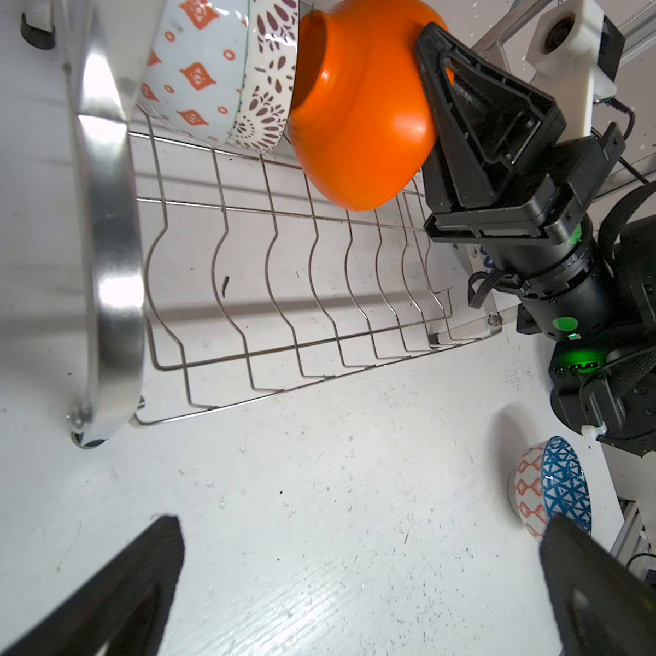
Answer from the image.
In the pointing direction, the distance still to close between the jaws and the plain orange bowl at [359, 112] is 14 centimeters.
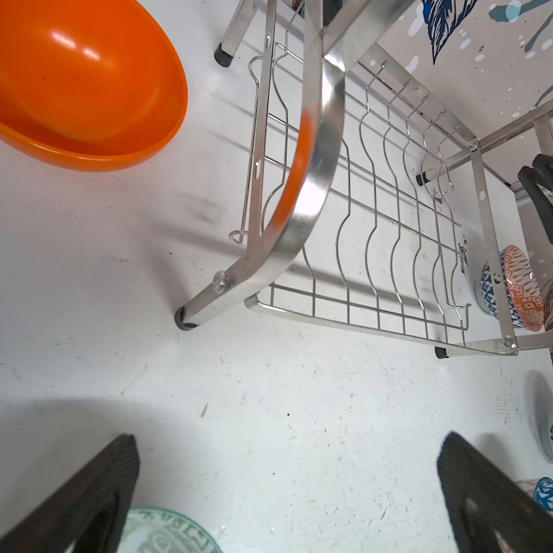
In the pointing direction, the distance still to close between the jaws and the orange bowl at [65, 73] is 16 centimeters.
